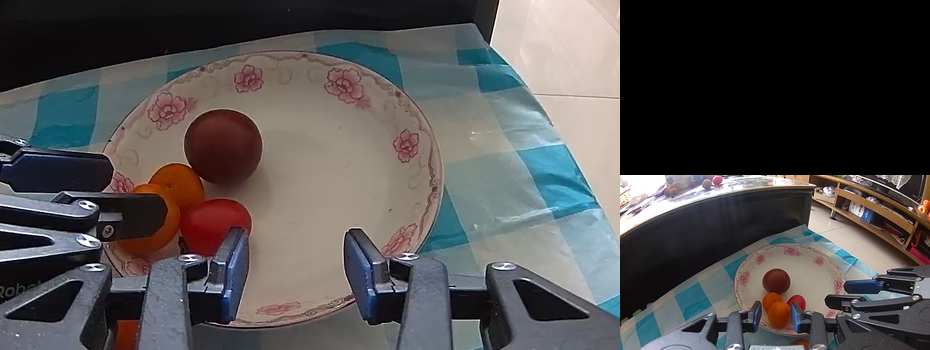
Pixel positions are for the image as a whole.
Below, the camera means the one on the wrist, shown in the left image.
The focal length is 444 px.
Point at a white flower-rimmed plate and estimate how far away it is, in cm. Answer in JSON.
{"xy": [355, 163], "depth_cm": 24.5}
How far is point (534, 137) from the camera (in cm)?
25.9
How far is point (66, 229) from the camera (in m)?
0.12
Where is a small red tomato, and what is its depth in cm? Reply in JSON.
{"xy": [214, 224], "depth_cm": 19.7}
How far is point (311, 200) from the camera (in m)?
0.23
